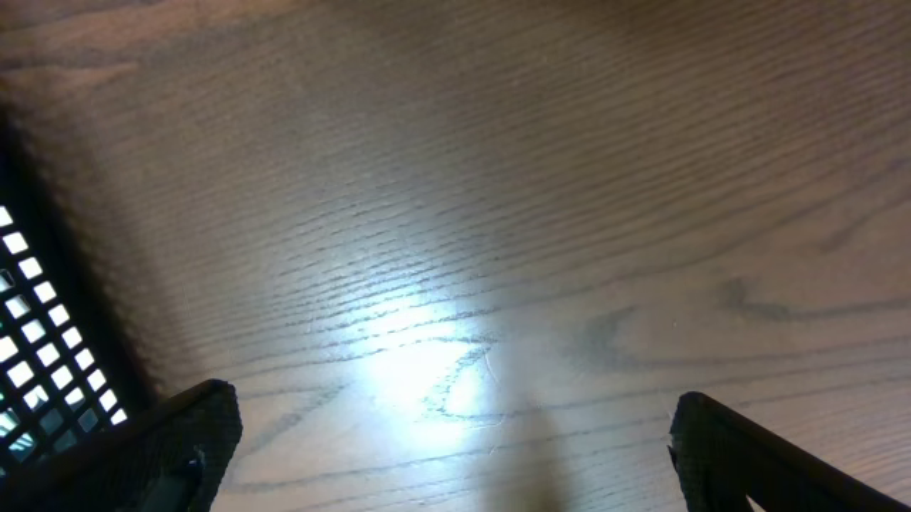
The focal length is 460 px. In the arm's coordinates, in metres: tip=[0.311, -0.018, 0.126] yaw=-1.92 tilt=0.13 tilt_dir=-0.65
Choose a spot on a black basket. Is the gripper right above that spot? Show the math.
Black basket: at (74, 390)
Where the gripper would land: (441, 239)
Error right in the image: about -0.171 m
Error up in the image: about -0.063 m
Image right, in the arm's axes = (cos(yaw), sin(yaw)) = (cos(-1.92), sin(-1.92)) = (-0.342, -0.940)
Image up, in the arm's axes = (-sin(yaw), cos(yaw)) = (0.940, -0.342)
Move = error right * image right + error up * image up = -0.171 * (-0.342, -0.940) + (-0.063) * (0.940, -0.342) = (-0.001, 0.182) m
Target = tip + move = (0.311, -0.018) + (-0.001, 0.182) = (0.310, 0.164) m
Distance to move = sqrt((-0.001)^2 + 0.182^2) = 0.182 m
Lined up (within 0.02 m)? 0.182 >= 0.02, so no
